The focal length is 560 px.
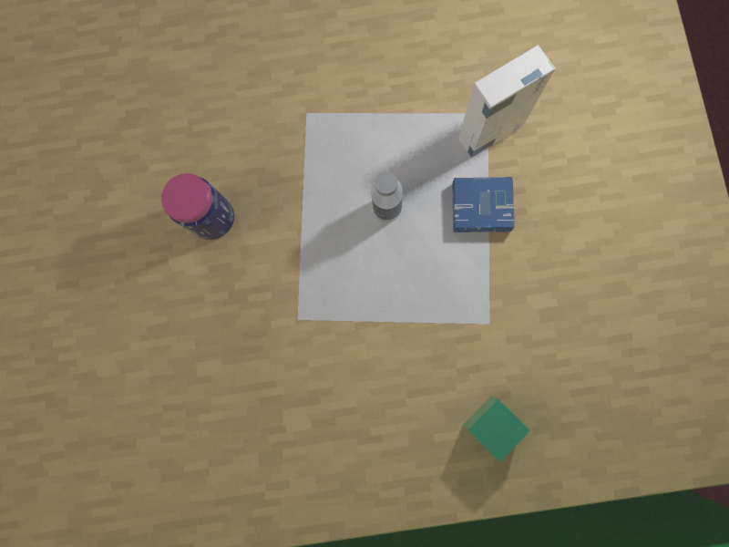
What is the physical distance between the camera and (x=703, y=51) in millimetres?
1575

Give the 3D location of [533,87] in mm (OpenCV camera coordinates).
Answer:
(214, -235, 705)

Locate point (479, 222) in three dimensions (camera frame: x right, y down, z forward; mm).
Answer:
(167, -73, 807)

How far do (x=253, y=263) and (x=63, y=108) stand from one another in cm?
41.1

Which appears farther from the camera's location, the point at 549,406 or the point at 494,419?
the point at 549,406

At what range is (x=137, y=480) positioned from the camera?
2.651 ft

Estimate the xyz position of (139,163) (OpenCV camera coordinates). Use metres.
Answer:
(-0.356, -0.174, 0.881)

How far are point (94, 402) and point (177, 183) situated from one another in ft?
1.168

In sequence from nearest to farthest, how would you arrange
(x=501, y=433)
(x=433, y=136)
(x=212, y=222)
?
1. (x=501, y=433)
2. (x=212, y=222)
3. (x=433, y=136)

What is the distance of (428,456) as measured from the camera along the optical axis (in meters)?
0.791

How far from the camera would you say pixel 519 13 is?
0.885m

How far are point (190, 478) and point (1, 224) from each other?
49.8cm

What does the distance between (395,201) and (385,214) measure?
5.1 cm

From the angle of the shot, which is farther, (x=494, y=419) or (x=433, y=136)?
(x=433, y=136)

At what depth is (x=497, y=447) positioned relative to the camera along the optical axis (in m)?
0.733

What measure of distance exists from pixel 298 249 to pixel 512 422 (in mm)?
393

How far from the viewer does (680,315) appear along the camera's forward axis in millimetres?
802

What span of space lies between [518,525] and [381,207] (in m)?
0.690

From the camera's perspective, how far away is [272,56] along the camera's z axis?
2.941 feet

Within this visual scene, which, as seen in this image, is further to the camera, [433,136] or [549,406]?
[433,136]

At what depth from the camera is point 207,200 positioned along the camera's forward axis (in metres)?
0.744

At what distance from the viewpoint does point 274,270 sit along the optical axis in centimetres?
84.4

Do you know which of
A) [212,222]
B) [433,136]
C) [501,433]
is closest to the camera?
[501,433]
